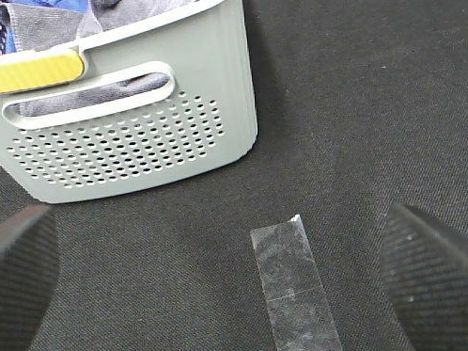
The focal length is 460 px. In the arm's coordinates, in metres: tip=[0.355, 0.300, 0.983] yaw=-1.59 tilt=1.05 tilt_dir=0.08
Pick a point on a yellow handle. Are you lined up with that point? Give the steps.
Yellow handle: at (1, 75)
Spot straight below the gripper: below the image
Error right in the image ≈ -0.148 m
Error up in the image ≈ 0.151 m
Image right, in the arm's axes = (cos(yaw), sin(yaw)) = (cos(-1.59), sin(-1.59)) = (-0.019, -1.000)
Image up, in the arm's axes = (-sin(yaw), cos(yaw)) = (1.000, -0.019)
Move = error right × image right + error up × image up = -0.148 × (-0.019, -1.000) + 0.151 × (1.000, -0.019) = (0.154, 0.145) m
Target = tip + move = (0.355, 0.300) + (0.154, 0.145) = (0.509, 0.445) m
Distance to move = √(0.154² + 0.145²) = 0.212 m
Lined up (within 0.02 m)? 0.212 ≥ 0.02, so no
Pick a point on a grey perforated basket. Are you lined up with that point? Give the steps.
Grey perforated basket: at (138, 137)
Spot straight below the gripper: below the image
Error right in the image ≈ -0.090 m
Error up in the image ≈ 0.167 m
Image right, in the arm's axes = (cos(yaw), sin(yaw)) = (cos(-1.59), sin(-1.59)) = (-0.019, -1.000)
Image up, in the arm's axes = (-sin(yaw), cos(yaw)) = (1.000, -0.019)
Move = error right × image right + error up × image up = -0.090 × (-0.019, -1.000) + 0.167 × (1.000, -0.019) = (0.169, 0.087) m
Target = tip + move = (0.355, 0.300) + (0.169, 0.087) = (0.524, 0.387) m
Distance to move = √(0.169² + 0.087²) = 0.190 m
Lined up (within 0.02 m)? 0.190 ≥ 0.02, so no
